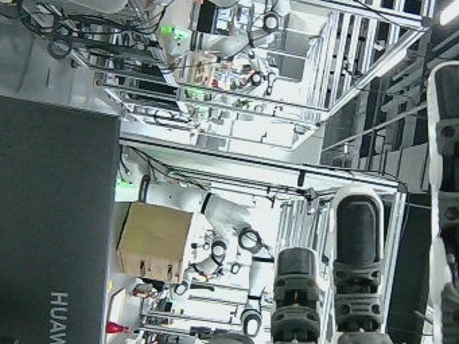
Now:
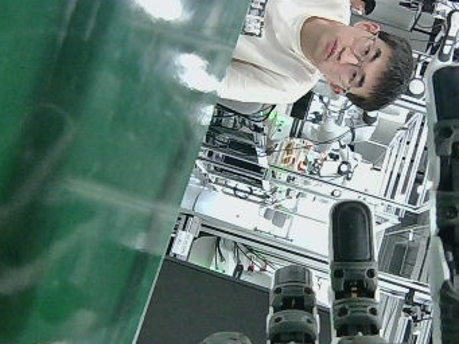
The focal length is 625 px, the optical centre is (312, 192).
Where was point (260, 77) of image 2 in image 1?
out of view
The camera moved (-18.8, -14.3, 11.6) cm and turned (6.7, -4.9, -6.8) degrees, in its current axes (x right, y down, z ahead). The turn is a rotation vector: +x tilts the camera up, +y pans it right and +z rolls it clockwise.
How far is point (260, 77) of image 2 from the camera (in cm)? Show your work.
Match in image 1: out of view, so can't triangulate
Estimated depth ≈ 156.0 cm
